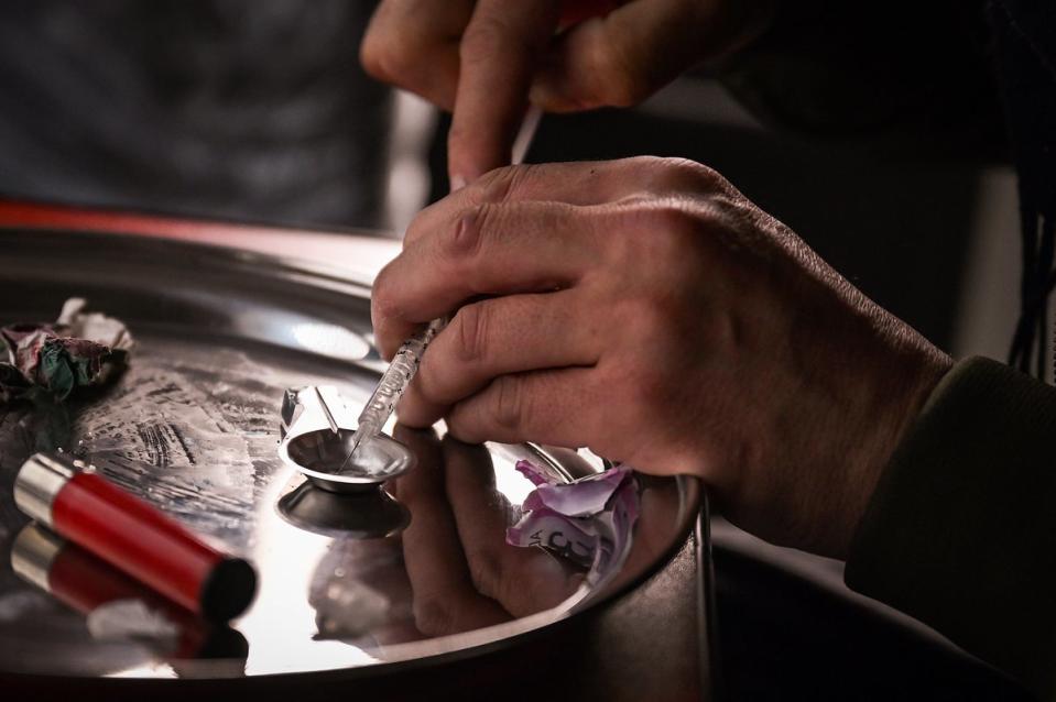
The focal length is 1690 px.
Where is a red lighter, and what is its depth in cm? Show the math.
Pixel: (133, 537)
Edges: (19, 471), (248, 605)
Span in the image = sqrt((248 - 19)**2 + (605 - 471)**2) = 265 px
True span ~ 7.0 cm
Distance from the camera = focal length * true span / span in the image = 1690 * 7.0 / 265 = 44.6 cm
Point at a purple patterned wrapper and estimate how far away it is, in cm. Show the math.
Pixel: (579, 516)
Edges: (507, 529), (637, 516)
Span in the image = sqrt((637 - 507)**2 + (529 - 516)**2) = 131 px
True span ~ 4.0 cm
Distance from the camera = focal length * true span / span in the image = 1690 * 4.0 / 131 = 51.6 cm
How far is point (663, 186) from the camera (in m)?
0.570
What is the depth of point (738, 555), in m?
0.616
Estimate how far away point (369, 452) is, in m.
0.536
